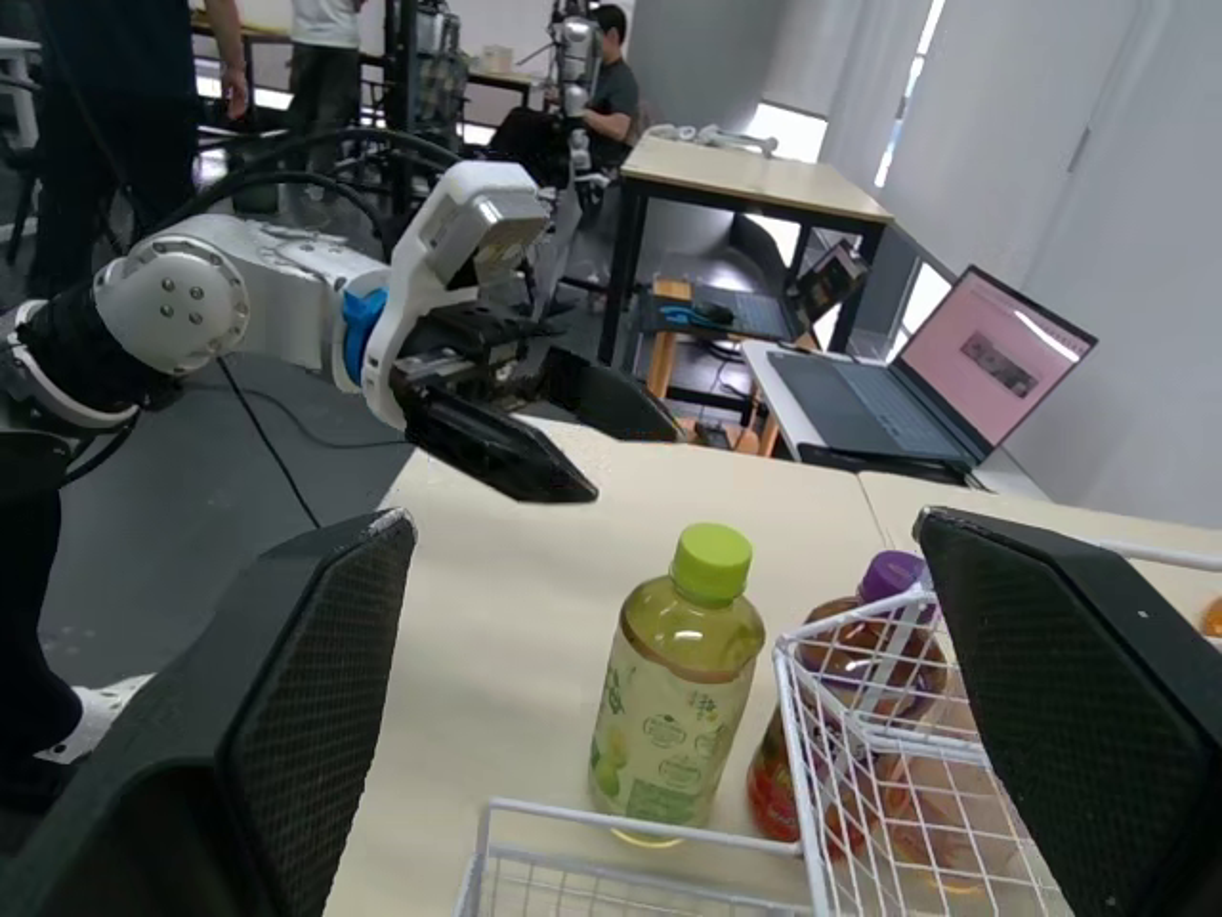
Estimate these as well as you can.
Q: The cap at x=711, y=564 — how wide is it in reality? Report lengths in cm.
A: 3.0
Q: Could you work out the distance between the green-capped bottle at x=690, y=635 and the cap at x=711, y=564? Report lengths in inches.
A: 1.2
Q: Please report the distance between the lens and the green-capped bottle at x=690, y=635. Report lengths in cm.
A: 30.7
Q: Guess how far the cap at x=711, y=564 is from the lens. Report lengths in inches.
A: 11.9
